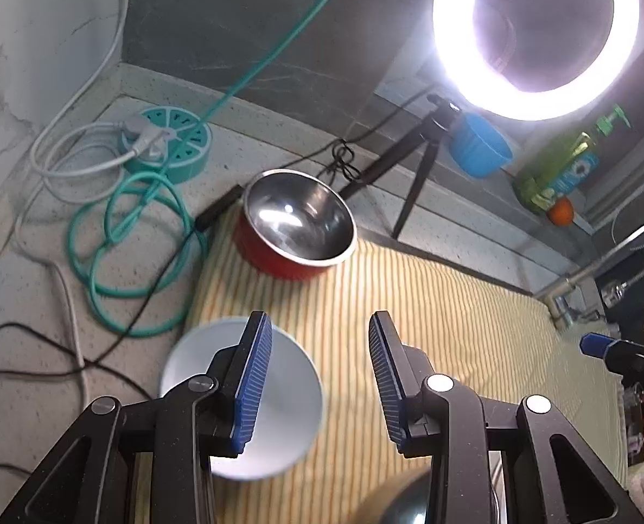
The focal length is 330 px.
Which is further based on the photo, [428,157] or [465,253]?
[465,253]

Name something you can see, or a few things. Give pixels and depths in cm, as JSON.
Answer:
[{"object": "black tripod", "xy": [437, 121], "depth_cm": 32.5}, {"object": "yellow striped cloth", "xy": [435, 308], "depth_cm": 38.6}, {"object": "white bowl", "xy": [284, 395], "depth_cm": 23.1}]

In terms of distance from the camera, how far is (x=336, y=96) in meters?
0.40

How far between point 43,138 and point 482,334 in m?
0.58

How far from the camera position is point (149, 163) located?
1.024 ft

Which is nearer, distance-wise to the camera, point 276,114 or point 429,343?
point 429,343

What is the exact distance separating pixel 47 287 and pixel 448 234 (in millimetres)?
556

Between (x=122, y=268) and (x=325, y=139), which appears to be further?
(x=325, y=139)

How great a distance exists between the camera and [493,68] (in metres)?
0.26

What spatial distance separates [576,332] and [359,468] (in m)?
0.55

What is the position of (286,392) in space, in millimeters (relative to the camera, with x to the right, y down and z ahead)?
(-25, 96, 230)

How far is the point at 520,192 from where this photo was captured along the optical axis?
54.5 centimetres

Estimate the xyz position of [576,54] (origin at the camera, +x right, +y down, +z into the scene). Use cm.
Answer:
(28.1, -21.8, 23.1)

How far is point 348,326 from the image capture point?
0.32 meters

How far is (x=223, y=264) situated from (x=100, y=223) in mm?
144

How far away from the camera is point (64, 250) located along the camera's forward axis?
0.835 feet

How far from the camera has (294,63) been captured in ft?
1.18

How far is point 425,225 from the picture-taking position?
1.685 ft
